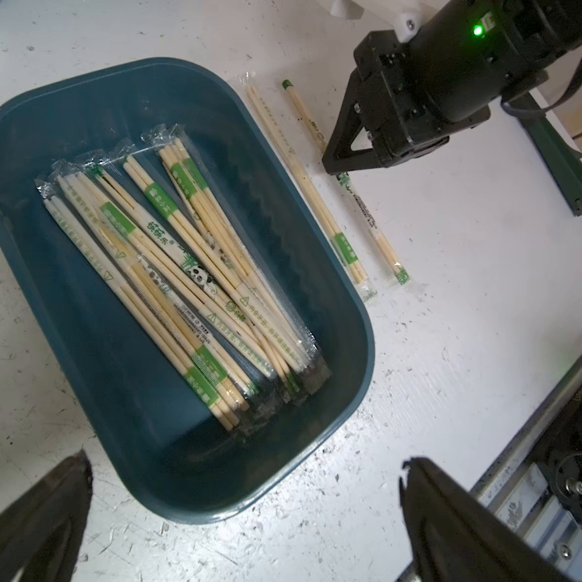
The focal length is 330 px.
Question: Is the smooth plastic tray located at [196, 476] further left than the gripper is?
[A] No [B] Yes
Answer: B

Question: how about the smooth plastic tray, up or down from the tool axis in the gripper cam?
[A] up [B] down
Answer: B

Question: How far ahead along the tool axis is the smooth plastic tray from the TCP?
[A] 0.104 meters [B] 0.070 meters [C] 0.154 meters [D] 0.047 meters
Answer: B

